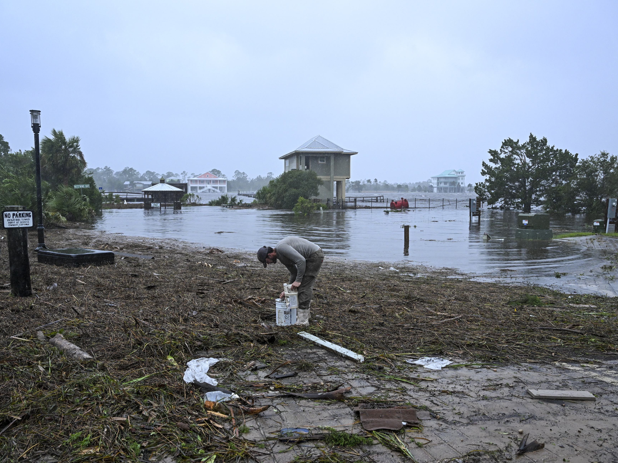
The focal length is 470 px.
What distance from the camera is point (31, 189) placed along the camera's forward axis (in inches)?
946

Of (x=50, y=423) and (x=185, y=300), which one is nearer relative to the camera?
(x=50, y=423)

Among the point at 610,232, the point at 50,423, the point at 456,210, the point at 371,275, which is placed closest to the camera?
the point at 50,423

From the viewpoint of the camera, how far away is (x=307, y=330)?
5793 millimetres

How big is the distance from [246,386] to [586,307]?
6454 mm

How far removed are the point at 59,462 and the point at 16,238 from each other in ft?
17.0

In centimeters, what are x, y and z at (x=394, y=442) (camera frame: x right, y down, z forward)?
(58, 143, 318)

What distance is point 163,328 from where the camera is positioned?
18.2 ft

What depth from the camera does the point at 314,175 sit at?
58444mm

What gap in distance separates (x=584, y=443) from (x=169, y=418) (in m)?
2.94

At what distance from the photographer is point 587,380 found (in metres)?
4.41

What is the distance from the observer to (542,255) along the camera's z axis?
1658 centimetres

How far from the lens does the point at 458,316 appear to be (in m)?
6.69

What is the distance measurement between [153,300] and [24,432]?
13.4 feet

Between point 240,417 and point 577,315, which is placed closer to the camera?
point 240,417

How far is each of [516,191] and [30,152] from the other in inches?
2116

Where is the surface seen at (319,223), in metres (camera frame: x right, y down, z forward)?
(0.76, -0.62, 34.13)

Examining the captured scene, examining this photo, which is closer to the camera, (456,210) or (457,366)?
(457,366)

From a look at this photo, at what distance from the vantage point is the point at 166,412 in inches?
139

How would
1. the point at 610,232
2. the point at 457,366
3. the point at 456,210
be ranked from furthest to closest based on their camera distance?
the point at 456,210
the point at 610,232
the point at 457,366

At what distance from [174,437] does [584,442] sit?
283cm

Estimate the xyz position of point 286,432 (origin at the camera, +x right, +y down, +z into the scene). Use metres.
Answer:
(-0.16, 1.42, 3.30)

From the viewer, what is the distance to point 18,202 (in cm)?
2110
